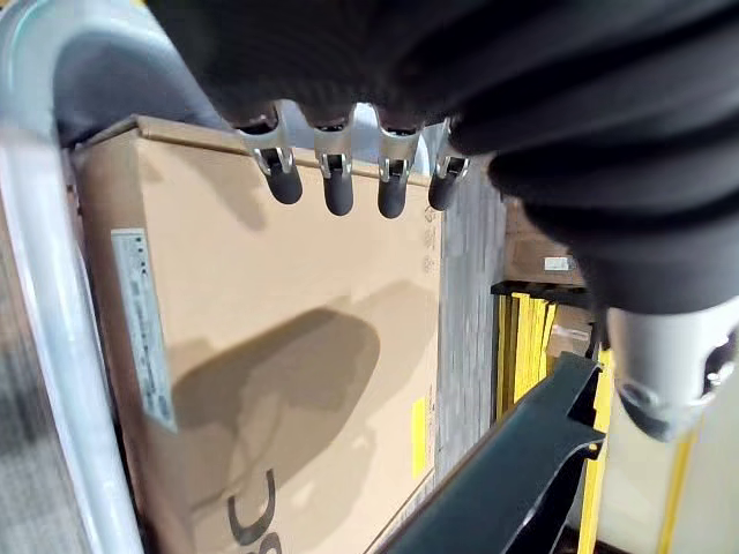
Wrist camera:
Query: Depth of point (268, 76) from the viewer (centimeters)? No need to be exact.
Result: Roughly 7 centimeters.
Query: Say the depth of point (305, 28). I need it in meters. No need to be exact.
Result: Roughly 0.06 meters.
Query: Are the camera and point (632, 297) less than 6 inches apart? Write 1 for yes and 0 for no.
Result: 1
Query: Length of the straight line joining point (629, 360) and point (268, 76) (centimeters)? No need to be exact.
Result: Roughly 10 centimeters.
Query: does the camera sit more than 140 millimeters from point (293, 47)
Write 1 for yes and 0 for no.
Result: 0
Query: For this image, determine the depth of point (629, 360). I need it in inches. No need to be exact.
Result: Roughly 3 inches.
